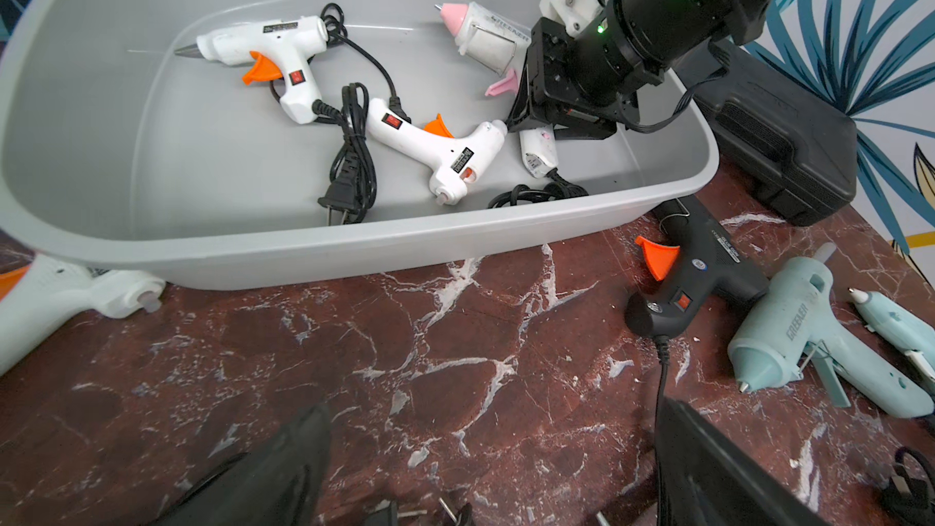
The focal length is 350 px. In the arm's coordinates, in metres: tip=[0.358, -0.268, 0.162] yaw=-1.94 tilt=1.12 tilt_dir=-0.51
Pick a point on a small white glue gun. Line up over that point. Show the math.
Small white glue gun: pixel (443, 149)
Going straight down, the gripper lands at: (427, 456)
Error right in the image: about -0.013 m, after correcting for the viewing angle (in raw pixels, the point is right of the landing spot)
Error up in the image: about 0.208 m
Image right, in the arm's axes = (cos(yaw), sin(yaw)) = (cos(-1.94), sin(-1.94)) = (-0.361, -0.933)
Image up, in the arm's axes = (-sin(yaw), cos(yaw)) = (0.933, -0.361)
Move = error right * image right + error up * image up = -0.013 * (-0.361, -0.933) + 0.208 * (0.933, -0.361) = (0.199, -0.063) m
Goal = tip + move = (0.358, -0.268) + (0.199, -0.063) = (0.557, -0.331) m
Distance to move = sqrt(0.199^2 + (-0.063)^2) = 0.209 m
Lined up already (within 0.02 m)? 0.209 >= 0.02, so no
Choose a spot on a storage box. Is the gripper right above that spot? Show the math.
Storage box: pixel (374, 244)
Going straight down, the gripper lands at: (427, 456)
Error right in the image: about -0.047 m
Error up in the image: about 0.082 m
Image right, in the arm's axes = (cos(yaw), sin(yaw)) = (cos(-1.94), sin(-1.94)) = (-0.361, -0.933)
Image up, in the arm's axes = (-sin(yaw), cos(yaw)) = (0.933, -0.361)
Move = error right * image right + error up * image up = -0.047 * (-0.361, -0.933) + 0.082 * (0.933, -0.361) = (0.093, 0.014) m
Goal = tip + move = (0.358, -0.268) + (0.093, 0.014) = (0.451, -0.254) m
Distance to move = sqrt(0.093^2 + 0.014^2) = 0.094 m
Lined up (within 0.02 m)? 0.094 >= 0.02, so no
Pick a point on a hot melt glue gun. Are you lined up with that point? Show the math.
Hot melt glue gun: pixel (488, 38)
Going straight down, the gripper lands at: (427, 456)
Error right in the image: about 0.018 m
Error up in the image: about 0.331 m
Image right, in the arm's axes = (cos(yaw), sin(yaw)) = (cos(-1.94), sin(-1.94)) = (-0.361, -0.933)
Image up, in the arm's axes = (-sin(yaw), cos(yaw)) = (0.933, -0.361)
Move = error right * image right + error up * image up = 0.018 * (-0.361, -0.933) + 0.331 * (0.933, -0.361) = (0.302, -0.136) m
Goal = tip + move = (0.358, -0.268) + (0.302, -0.136) = (0.660, -0.404) m
Distance to move = sqrt(0.302^2 + (-0.136)^2) = 0.331 m
Lined up (within 0.02 m)? 0.331 >= 0.02, so no
